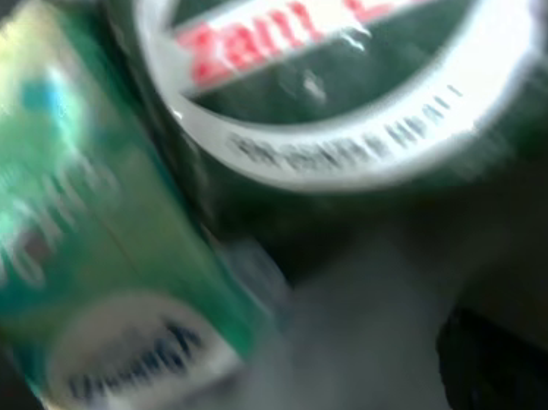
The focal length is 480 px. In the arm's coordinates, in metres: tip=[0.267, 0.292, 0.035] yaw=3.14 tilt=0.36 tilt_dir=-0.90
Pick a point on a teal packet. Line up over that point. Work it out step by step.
Teal packet: pixel (19, 170)
Going straight down, the gripper lands at: (198, 337)
Gap right in the picture ≈ -0.029 m
Gap up in the picture ≈ 0.034 m
Picture right, in the arm's axes = (cos(yaw), sin(yaw)) = (cos(3.14), sin(3.14)) = (-1.000, 0.002)
Picture up, in the arm's axes = (-sin(yaw), cos(yaw)) = (-0.002, -1.000)
Move = gap right · picture right + gap up · picture up = -0.029 · (-1.000, 0.002) + 0.034 · (-0.002, -1.000) = (0.029, -0.034) m
Goal = tip + move = (0.267, 0.292) + (0.029, -0.034) = (0.296, 0.258) m
Length of the move = √(0.029² + (-0.034)²) = 0.045 m
Lined up before moving (within 0.02 m)? 0.045 ≥ 0.02, so no
